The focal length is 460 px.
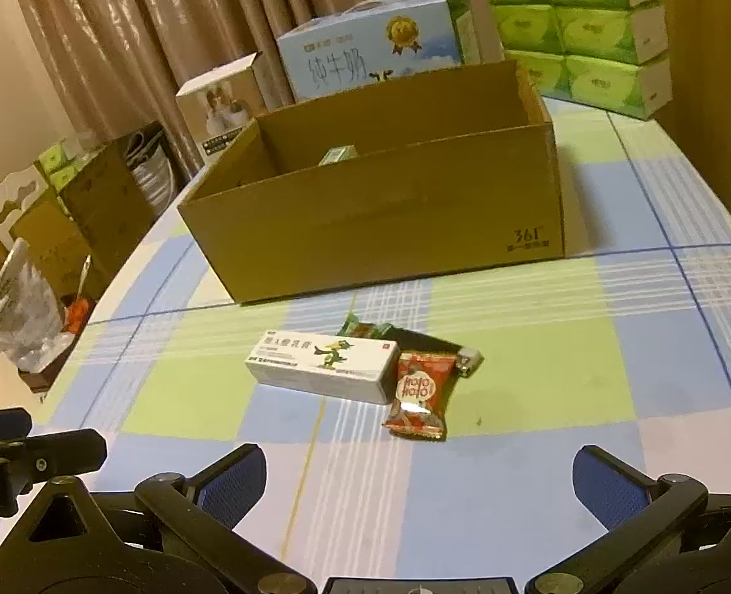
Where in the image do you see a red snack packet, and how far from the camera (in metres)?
(421, 397), 0.308 metres

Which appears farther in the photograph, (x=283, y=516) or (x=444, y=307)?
(x=444, y=307)

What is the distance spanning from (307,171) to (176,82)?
60.38 inches

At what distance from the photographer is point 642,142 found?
1.634ft

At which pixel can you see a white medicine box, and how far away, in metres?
[322,366], 0.346 metres

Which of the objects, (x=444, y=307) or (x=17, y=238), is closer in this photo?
(x=444, y=307)

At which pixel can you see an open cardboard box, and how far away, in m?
(383, 220), 0.391 m

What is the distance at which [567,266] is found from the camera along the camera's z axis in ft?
1.251

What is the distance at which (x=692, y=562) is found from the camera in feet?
0.158

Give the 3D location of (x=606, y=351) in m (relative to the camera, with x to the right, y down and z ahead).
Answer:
(0.170, 0.037, 0.304)

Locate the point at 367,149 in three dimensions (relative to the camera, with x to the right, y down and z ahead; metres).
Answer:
(-0.001, -0.183, 0.569)

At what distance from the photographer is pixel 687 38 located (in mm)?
561

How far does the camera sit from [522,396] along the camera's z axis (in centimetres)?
30.0

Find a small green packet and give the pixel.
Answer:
[338, 155]

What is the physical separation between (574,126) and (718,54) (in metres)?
0.362

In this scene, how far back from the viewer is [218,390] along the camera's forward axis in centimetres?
40.3

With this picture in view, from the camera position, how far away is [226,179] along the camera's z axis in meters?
0.487

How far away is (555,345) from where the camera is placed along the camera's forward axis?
323 millimetres

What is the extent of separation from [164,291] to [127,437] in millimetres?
227

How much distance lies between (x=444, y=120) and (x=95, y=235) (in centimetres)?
111.0

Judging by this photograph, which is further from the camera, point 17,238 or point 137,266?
point 17,238

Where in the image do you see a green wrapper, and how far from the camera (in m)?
(367, 330), 0.381 m
